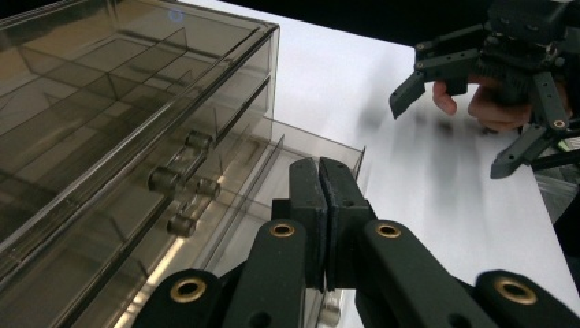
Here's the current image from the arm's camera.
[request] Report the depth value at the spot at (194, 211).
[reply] Depth: 14.8 centimetres.
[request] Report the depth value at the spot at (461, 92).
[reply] Depth: 27.4 centimetres.
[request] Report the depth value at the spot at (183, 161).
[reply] Depth: 12.5 centimetres.
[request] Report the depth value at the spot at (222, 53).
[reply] Depth: 20.9 centimetres.
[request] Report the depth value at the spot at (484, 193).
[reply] Depth: 25.6 centimetres.
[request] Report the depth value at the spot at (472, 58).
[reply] Depth: 23.9 centimetres.
